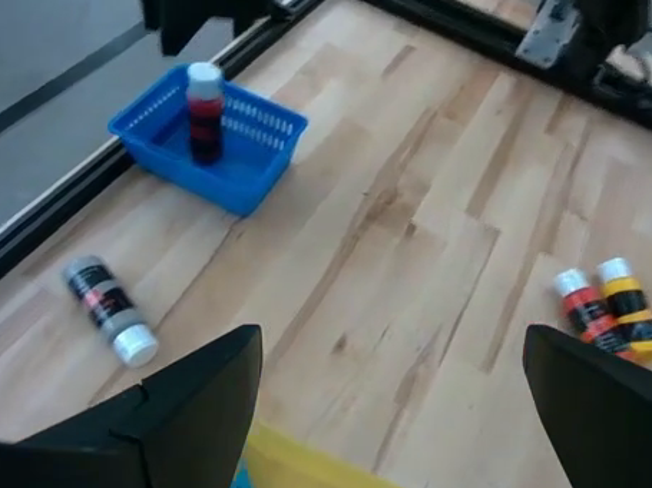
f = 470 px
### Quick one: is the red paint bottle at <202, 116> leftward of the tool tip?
Yep.

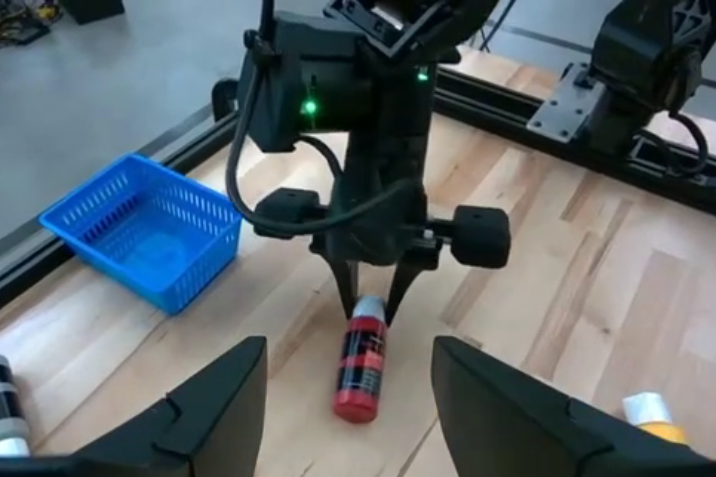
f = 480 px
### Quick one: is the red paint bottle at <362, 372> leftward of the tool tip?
Nope.

